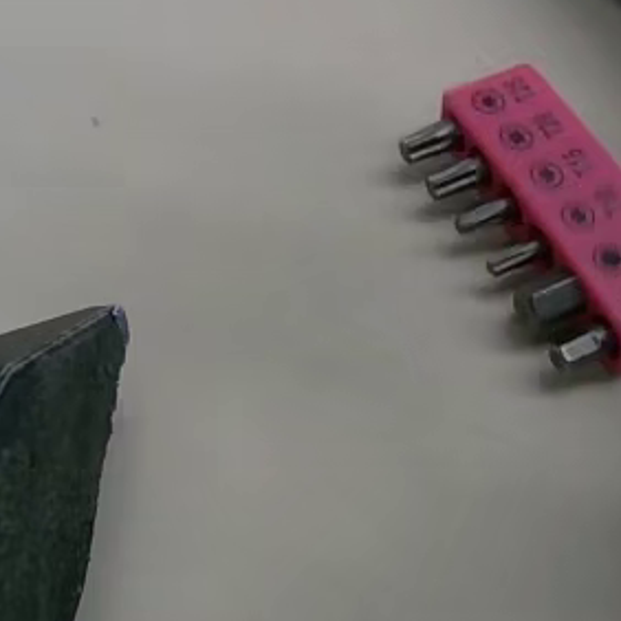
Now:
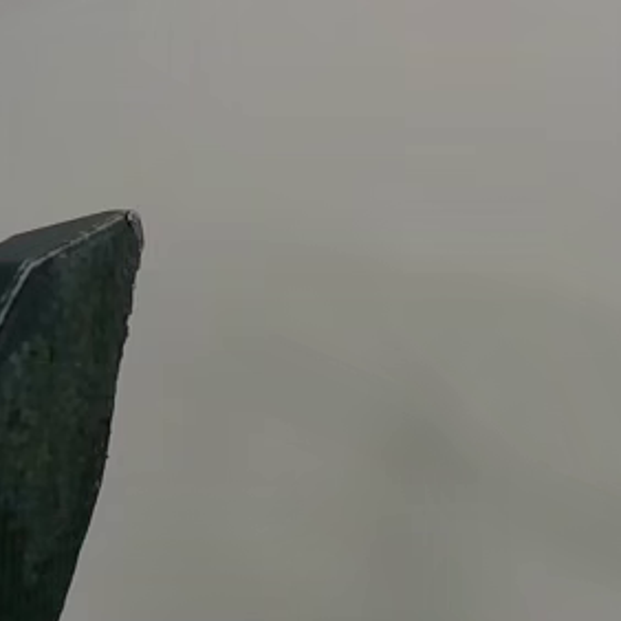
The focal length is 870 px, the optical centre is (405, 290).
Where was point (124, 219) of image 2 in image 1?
on the gripper
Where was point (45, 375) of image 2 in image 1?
on the gripper
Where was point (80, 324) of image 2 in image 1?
on the gripper
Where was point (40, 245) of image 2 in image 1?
on the gripper
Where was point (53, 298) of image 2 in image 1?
on the gripper
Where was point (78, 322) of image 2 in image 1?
on the gripper
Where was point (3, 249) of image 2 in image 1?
on the gripper
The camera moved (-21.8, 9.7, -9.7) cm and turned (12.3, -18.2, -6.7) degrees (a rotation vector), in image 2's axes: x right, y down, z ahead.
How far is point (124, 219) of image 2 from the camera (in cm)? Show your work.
Same point in image 1: it moves with the camera, so can't triangulate
Depth ≈ 9.4 cm
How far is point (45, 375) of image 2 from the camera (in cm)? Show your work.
Same point in image 1: it moves with the camera, so can't triangulate
Depth ≈ 7.1 cm
